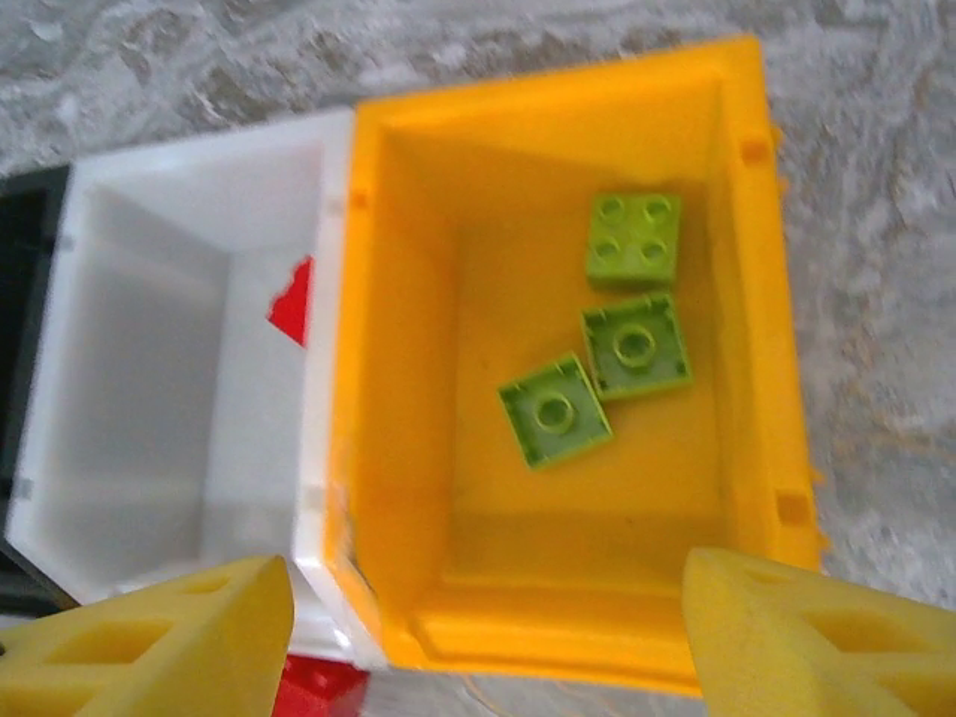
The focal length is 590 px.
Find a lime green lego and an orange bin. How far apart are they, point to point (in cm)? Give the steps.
Lime green lego: pixel (556, 414), depth: about 20.4 cm
Orange bin: pixel (475, 560), depth: about 22.0 cm
Gap across the image: about 6.4 cm
Depth gap = 22.0 - 20.4 = 1.6 cm
Distance = sqrt(gap across the image^2 + depth gap^2) = sqrt(6.4^2 + 1.6^2) = 6.6 cm
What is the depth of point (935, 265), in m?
0.199
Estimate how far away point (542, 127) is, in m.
0.180
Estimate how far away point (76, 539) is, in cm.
20.5
